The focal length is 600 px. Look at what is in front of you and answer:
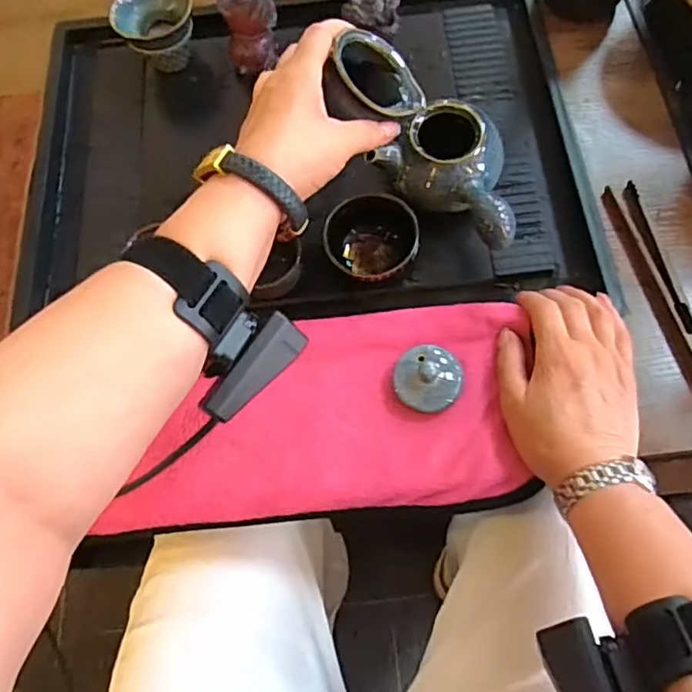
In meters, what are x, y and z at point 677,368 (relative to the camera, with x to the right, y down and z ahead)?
(0.244, 0.016, 0.432)

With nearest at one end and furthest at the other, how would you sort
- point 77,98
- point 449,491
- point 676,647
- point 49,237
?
point 676,647, point 449,491, point 49,237, point 77,98

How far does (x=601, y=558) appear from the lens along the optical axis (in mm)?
344

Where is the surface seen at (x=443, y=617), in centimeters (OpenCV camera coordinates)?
(8.2, 22.7, 50.6)

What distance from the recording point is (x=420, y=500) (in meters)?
0.42

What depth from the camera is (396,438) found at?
1.406 feet

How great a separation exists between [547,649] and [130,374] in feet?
0.87

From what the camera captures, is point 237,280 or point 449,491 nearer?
point 237,280

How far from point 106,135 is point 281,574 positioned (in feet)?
1.39

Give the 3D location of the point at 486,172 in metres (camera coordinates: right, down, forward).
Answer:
(0.113, -0.140, 0.474)

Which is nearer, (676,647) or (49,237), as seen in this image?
(676,647)

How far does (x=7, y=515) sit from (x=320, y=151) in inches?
9.41

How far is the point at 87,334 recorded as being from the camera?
0.879ft

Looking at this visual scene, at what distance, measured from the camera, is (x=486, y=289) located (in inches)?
19.58

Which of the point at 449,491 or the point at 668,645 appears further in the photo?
the point at 449,491

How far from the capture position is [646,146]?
1.667 ft

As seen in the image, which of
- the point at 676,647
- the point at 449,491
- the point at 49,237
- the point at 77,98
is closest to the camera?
the point at 676,647

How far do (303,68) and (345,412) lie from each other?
233 mm

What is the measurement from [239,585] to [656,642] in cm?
30.5

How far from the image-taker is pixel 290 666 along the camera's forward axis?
0.49m

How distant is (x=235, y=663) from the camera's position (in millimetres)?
467

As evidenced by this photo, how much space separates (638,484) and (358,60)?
33.4 centimetres

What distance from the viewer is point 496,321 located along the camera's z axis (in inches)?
17.57
